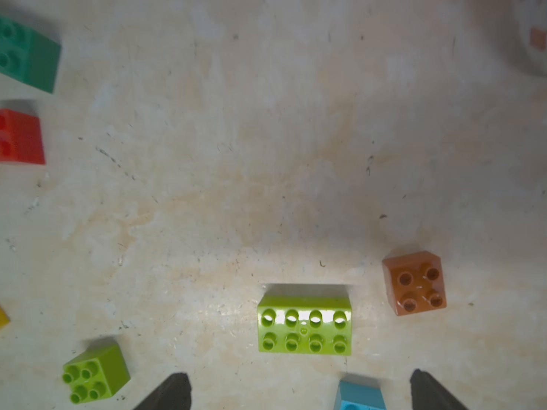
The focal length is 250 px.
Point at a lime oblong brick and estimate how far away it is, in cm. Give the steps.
Location: (304, 325)
Endpoints: (257, 324), (351, 326)
Apparent size = sqrt((351 - 257)**2 + (326 - 324)**2) = 94 px
Actual size ~ 6.3 cm
Distance = focal length * actual size / apparent size = 250 * 6.3 / 94 = 16.8 cm
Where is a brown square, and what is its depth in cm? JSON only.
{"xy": [413, 272], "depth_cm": 15.6}
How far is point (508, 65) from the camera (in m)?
0.148
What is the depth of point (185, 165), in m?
0.177
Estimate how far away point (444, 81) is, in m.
0.153
